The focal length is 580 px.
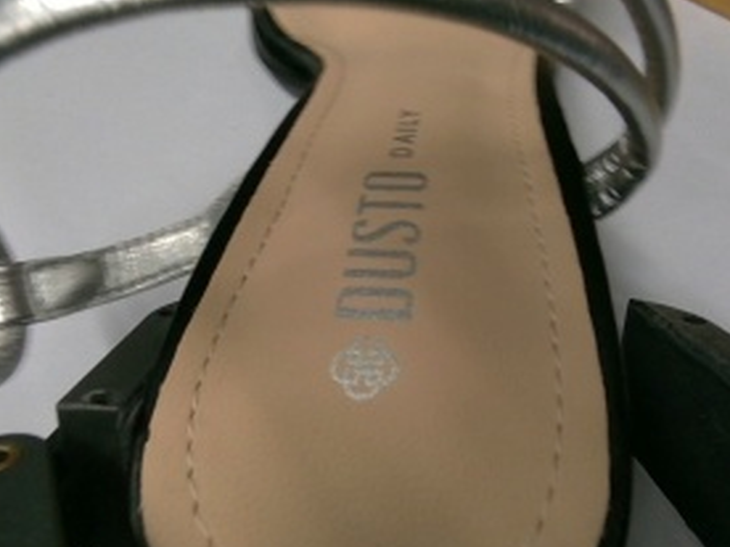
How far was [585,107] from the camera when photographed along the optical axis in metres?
0.153

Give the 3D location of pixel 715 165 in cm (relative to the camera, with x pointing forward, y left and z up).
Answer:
(13.9, -8.5, 2.6)

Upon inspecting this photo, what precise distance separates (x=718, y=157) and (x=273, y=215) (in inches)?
4.64

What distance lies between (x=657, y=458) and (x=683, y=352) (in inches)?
0.67

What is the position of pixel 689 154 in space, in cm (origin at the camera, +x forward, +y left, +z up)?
(14.1, -8.0, 2.9)

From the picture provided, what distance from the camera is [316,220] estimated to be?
0.087 meters

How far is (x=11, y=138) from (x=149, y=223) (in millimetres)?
62

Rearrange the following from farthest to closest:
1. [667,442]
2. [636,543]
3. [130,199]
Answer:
[130,199] → [636,543] → [667,442]

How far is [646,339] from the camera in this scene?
3.34 inches

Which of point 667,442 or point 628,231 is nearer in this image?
point 667,442

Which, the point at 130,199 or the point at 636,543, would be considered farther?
the point at 130,199

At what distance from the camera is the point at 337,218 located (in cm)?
8.7

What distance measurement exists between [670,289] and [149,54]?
0.166m

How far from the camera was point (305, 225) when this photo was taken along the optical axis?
0.282 feet

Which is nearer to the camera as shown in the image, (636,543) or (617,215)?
(636,543)

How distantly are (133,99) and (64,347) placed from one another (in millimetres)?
83

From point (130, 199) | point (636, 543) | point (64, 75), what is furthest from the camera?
point (64, 75)

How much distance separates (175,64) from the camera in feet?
0.595

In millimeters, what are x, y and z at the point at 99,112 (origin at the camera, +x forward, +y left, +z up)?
(174, 80, 49)

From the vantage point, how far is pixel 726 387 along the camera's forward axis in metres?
0.068

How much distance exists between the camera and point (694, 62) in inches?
6.21

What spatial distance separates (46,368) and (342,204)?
8.6 centimetres

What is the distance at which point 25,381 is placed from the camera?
0.128 metres
